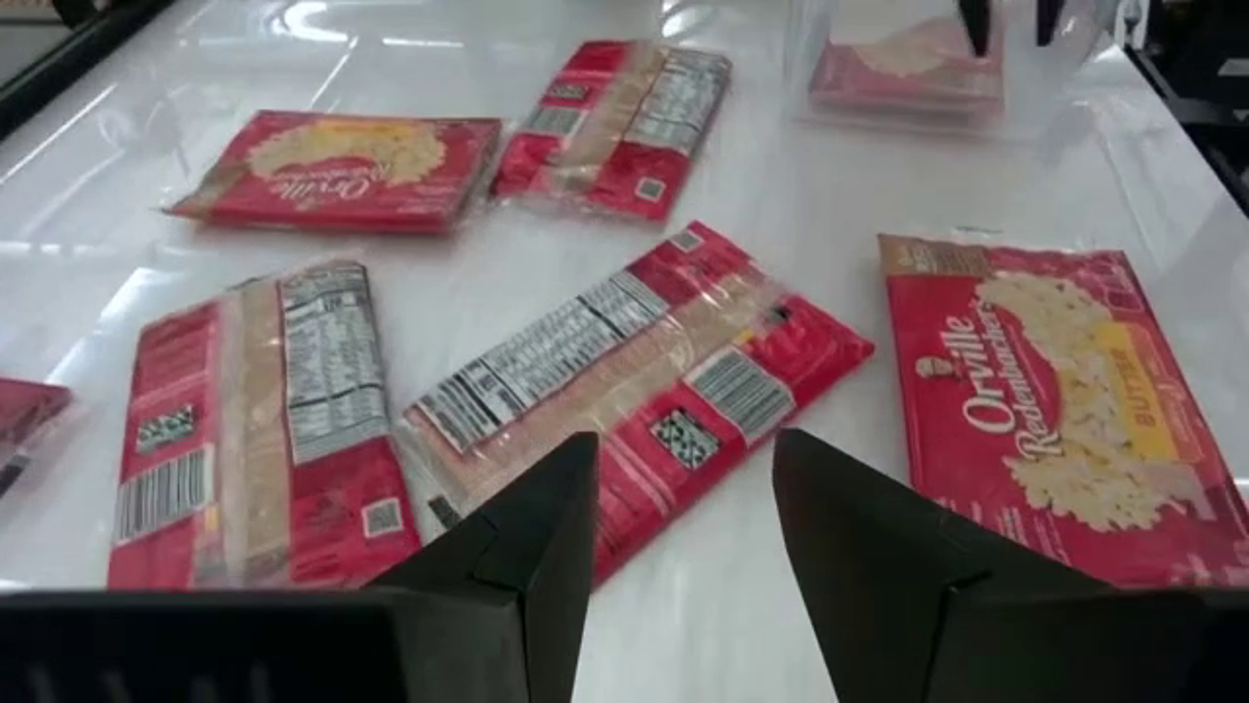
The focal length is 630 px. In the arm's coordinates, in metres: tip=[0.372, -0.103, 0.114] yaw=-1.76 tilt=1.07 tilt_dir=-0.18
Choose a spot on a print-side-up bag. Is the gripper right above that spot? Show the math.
Print-side-up bag: at (625, 381)
Going straight down, the gripper lands at: (668, 661)
Error right in the image: about -0.014 m
Error up in the image: about 0.097 m
Image right, in the arm's axes = (cos(yaw), sin(yaw)) = (cos(-1.76), sin(-1.76)) = (-0.188, -0.982)
Image up, in the arm's axes = (-sin(yaw), cos(yaw)) = (0.982, -0.188)
Move = error right * image right + error up * image up = -0.014 * (-0.188, -0.982) + 0.097 * (0.982, -0.188) = (0.098, -0.004) m
New position = tip + move = (0.372, -0.103) + (0.098, -0.004) = (0.470, -0.107) m
Distance to move = sqrt(0.098^2 + (-0.004)^2) = 0.098 m
Lined up (within 0.02 m)? 0.098 >= 0.02, so no
